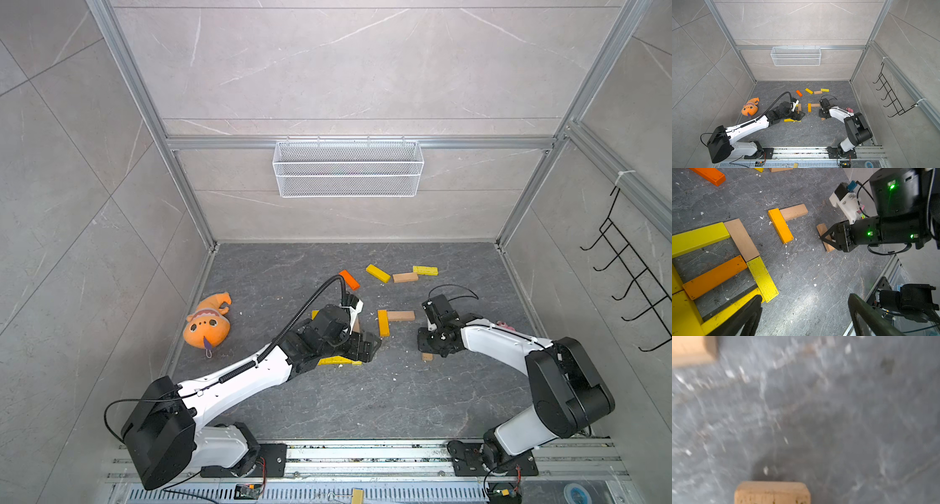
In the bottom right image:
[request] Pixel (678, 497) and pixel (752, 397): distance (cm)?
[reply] 5.9
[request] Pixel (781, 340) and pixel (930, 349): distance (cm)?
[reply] 6.2
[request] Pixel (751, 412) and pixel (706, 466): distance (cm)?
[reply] 3.3
